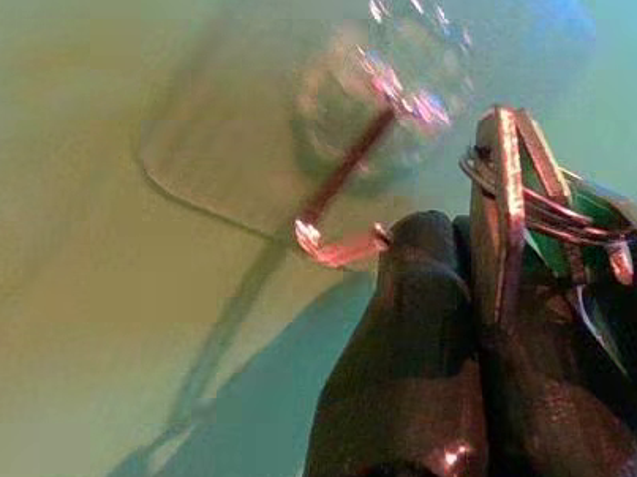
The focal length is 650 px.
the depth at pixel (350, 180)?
It's 4.4 in away.
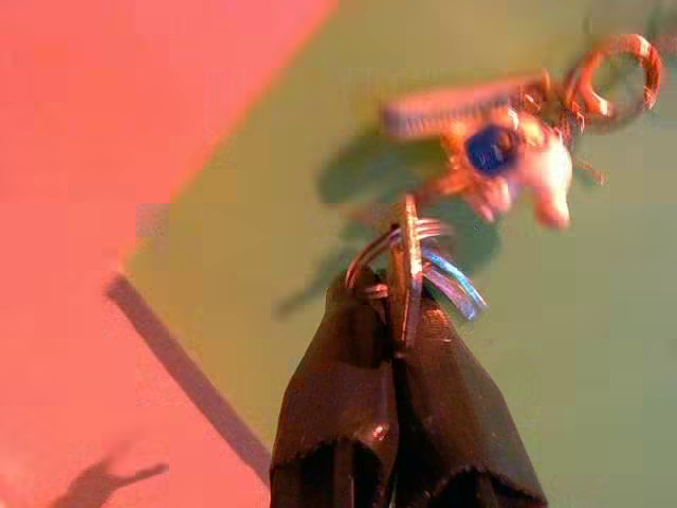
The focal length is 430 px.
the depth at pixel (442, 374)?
It's 2.6 in away.
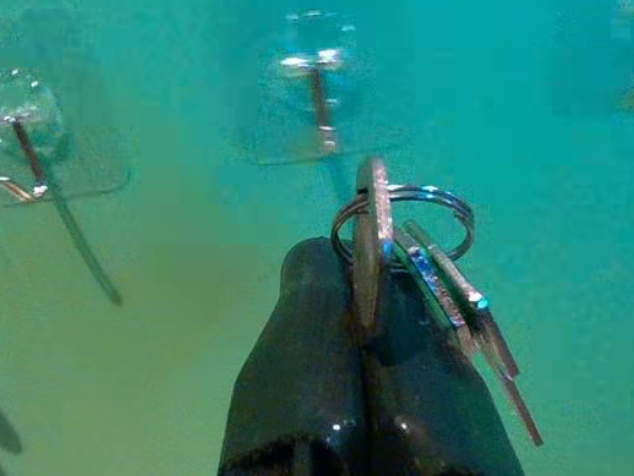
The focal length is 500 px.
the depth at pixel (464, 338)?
It's 2.8 in away.
